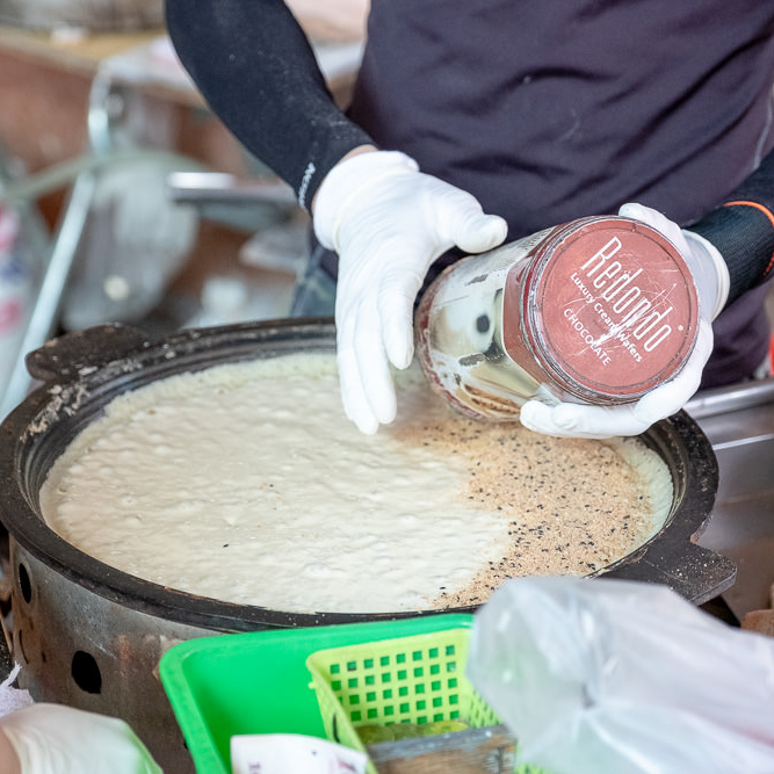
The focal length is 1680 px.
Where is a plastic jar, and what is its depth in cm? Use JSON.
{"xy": [559, 318], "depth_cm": 94.2}
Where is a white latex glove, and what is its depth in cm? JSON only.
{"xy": [389, 265], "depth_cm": 109.5}
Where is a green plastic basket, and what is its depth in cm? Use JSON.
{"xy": [396, 684], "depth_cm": 82.4}
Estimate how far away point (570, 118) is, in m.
1.231
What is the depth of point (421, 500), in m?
1.093
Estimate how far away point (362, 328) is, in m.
1.072
